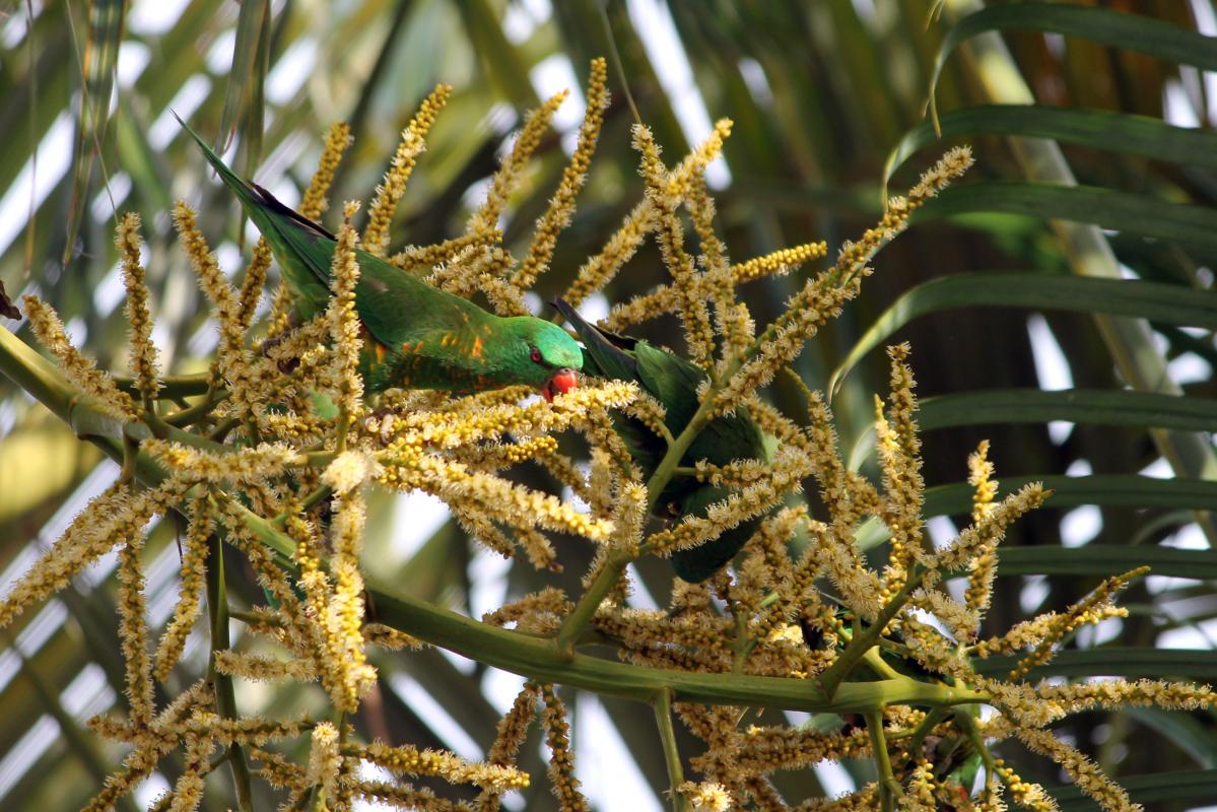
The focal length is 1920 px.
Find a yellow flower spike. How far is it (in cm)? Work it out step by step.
Position in the image: (676, 249)
Opposite edges: (639, 124), (707, 363)
Apparent size = √((707 - 639)² + (363 - 124)²) = 248 px
Actual size ≈ 9.9 cm
Depth = focal length × actual size / apparent size = 1920 × 9.9 / 248 = 76.6 cm
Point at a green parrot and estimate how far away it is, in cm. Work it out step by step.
Position in the image: (408, 312)
Opposite edges: (178, 118), (561, 392)
Apparent size = √((561 - 178)² + (392 - 118)²) = 471 px
Actual size ≈ 24.6 cm
Depth = focal length × actual size / apparent size = 1920 × 24.6 / 471 = 100.3 cm
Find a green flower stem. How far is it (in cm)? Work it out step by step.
Position in the image: (625, 555)
Opposite edges: (562, 653), (738, 363)
Apparent size = √((738 - 562)² + (653 - 363)²) = 339 px
Actual size ≈ 13.1 cm
Depth = focal length × actual size / apparent size = 1920 × 13.1 / 339 = 74.2 cm
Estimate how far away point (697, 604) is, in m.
0.85
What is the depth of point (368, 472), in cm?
69.0
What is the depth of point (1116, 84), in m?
1.33
